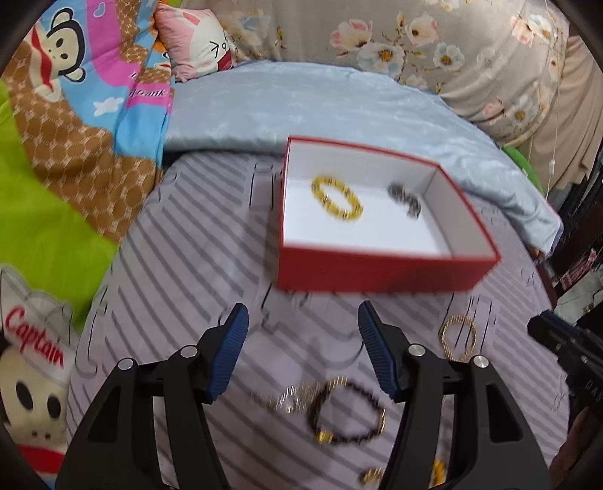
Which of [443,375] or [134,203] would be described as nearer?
[443,375]

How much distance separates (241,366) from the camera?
15.6 centimetres

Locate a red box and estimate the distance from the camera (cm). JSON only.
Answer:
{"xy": [377, 270], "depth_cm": 17.5}

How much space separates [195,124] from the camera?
1.087 ft

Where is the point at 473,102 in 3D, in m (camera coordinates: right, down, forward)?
(0.872, -0.722, 0.759)

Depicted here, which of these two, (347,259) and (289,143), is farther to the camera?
(289,143)

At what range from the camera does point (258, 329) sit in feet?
0.587

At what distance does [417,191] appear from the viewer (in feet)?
1.084

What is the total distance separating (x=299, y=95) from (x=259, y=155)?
0.921ft

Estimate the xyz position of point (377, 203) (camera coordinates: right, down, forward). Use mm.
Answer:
(104, -57, 305)

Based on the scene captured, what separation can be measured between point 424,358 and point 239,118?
41.8 cm

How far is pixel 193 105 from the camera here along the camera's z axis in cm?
39.7

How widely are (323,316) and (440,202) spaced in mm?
244

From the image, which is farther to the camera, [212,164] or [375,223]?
[212,164]

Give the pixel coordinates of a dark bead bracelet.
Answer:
(349, 413)

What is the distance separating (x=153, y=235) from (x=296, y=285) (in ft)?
0.555

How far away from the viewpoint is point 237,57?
30.33 inches

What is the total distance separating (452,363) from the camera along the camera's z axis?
0.216ft

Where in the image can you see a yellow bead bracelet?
[336,198]

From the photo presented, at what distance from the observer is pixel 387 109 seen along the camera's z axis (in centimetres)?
55.2

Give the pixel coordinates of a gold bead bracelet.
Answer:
[458, 337]
